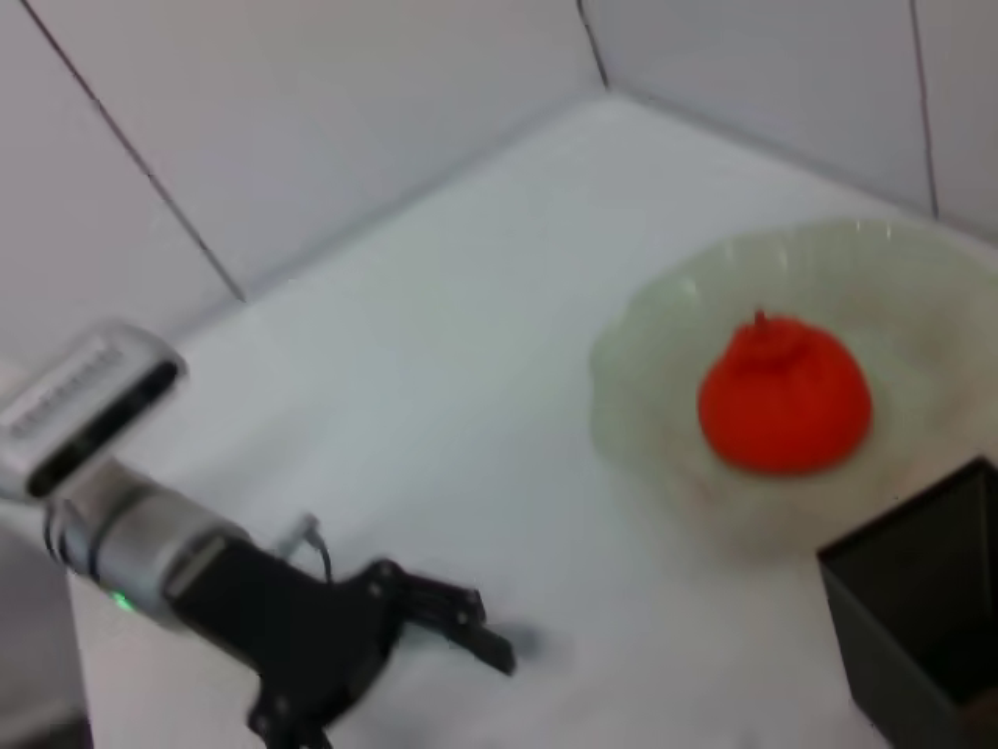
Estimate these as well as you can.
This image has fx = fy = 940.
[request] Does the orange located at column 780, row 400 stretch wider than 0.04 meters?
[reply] yes
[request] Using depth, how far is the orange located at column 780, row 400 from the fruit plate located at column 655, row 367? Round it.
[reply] 0.09 meters
